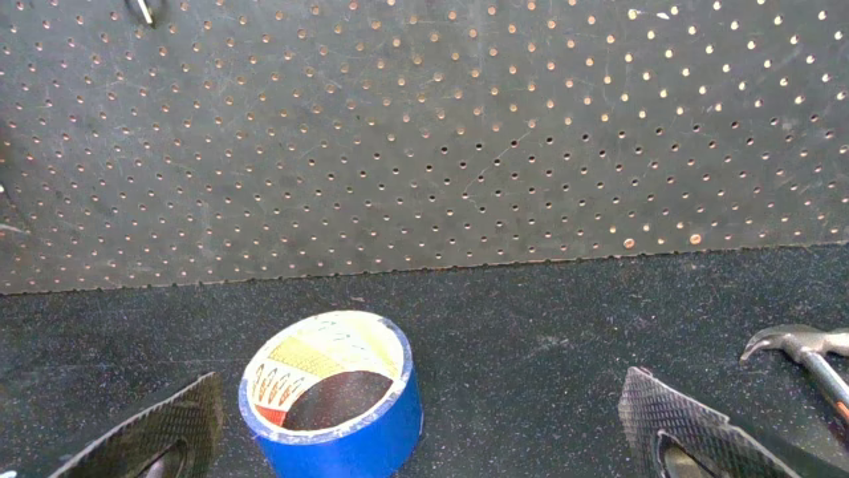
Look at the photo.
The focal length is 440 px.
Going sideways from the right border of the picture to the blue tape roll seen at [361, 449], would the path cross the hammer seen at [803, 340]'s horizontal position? yes
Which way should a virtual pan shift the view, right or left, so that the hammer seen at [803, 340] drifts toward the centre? right
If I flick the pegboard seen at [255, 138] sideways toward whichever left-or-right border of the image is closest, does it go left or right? left
